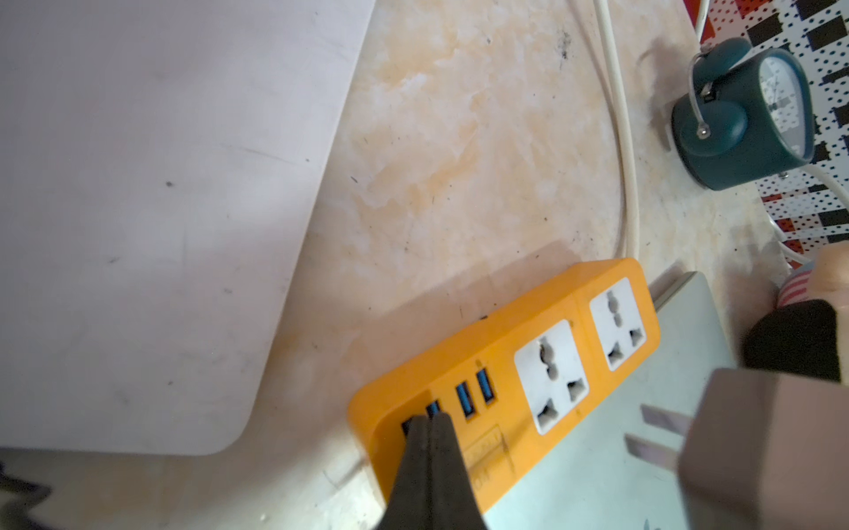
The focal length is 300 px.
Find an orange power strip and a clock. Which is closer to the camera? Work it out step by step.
Orange power strip: at (517, 378), depth ≈ 11.7 cm
Clock: at (744, 115), depth ≈ 20.6 cm
Comparison: 11.7 < 20.6
Answer: orange power strip
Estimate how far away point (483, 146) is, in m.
0.16
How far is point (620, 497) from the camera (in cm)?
15.7
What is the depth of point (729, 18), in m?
0.32
